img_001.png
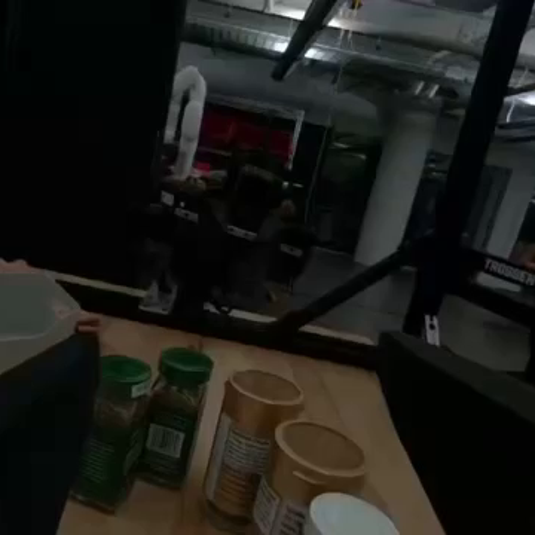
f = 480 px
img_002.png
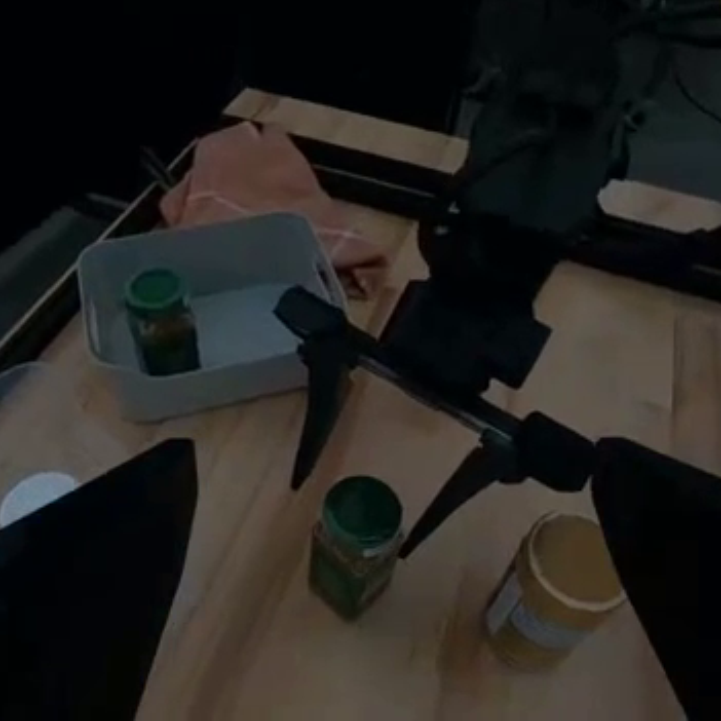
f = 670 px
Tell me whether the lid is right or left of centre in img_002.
left

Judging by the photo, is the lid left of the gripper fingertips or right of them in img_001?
left

